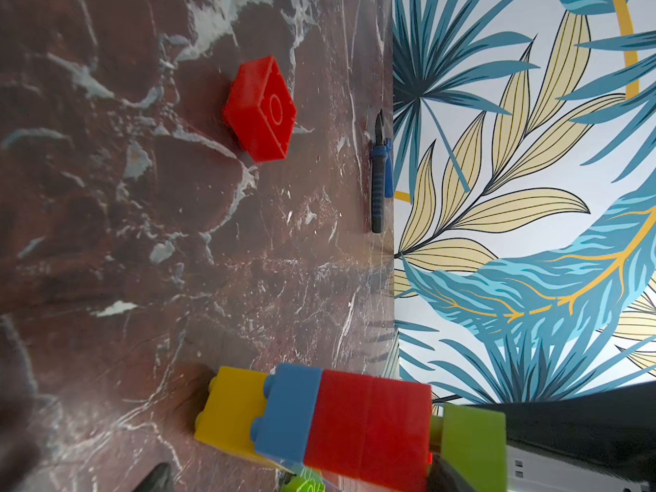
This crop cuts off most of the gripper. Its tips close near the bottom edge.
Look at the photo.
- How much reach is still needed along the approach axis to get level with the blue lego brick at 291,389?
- 1.3 in
